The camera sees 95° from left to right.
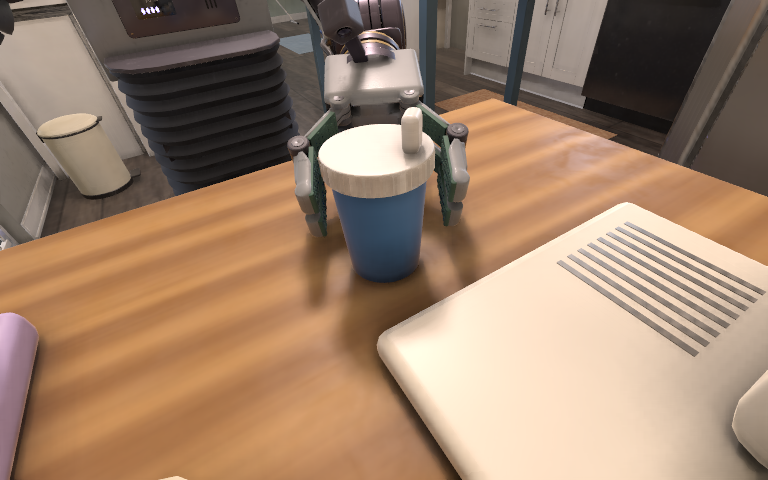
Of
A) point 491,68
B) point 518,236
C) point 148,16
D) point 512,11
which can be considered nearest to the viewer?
point 518,236

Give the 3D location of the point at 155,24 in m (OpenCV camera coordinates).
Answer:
(-0.436, -0.411, 0.674)

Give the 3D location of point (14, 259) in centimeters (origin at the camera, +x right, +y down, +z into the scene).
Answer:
(-31.1, 1.6, 29.8)

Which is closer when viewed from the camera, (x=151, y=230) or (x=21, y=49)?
(x=151, y=230)

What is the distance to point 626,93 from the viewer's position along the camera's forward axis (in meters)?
2.031

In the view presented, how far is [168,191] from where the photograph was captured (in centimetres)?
188.2

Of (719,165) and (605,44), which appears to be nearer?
(719,165)

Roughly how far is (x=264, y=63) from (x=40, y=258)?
52.8 centimetres

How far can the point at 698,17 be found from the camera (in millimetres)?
1648

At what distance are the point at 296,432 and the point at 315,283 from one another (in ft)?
0.332

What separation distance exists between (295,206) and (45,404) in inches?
8.30

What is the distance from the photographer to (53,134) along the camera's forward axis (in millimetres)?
1634

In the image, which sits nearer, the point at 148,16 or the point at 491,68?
the point at 148,16

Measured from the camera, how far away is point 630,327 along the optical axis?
0.615 feet

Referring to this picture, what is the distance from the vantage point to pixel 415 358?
182 millimetres

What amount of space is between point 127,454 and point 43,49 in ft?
8.259

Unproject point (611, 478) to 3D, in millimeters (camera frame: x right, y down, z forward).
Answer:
(88, 93, 137)

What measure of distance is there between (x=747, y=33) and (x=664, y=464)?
0.769 meters

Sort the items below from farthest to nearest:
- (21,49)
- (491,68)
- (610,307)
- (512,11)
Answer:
(491,68)
(512,11)
(21,49)
(610,307)

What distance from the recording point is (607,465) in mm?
141

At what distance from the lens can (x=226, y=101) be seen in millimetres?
677

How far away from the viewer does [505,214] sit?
30.1 centimetres

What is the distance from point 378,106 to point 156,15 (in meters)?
0.655
